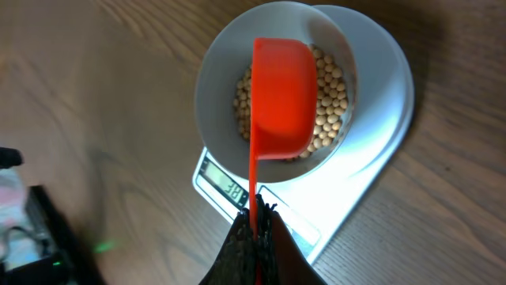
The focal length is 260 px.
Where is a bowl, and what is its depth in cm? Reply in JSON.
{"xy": [283, 20], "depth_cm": 17.1}
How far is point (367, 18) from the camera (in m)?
0.178
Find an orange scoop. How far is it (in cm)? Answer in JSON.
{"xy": [283, 70], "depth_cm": 10.1}
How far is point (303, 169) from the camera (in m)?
0.170
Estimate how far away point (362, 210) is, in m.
0.214
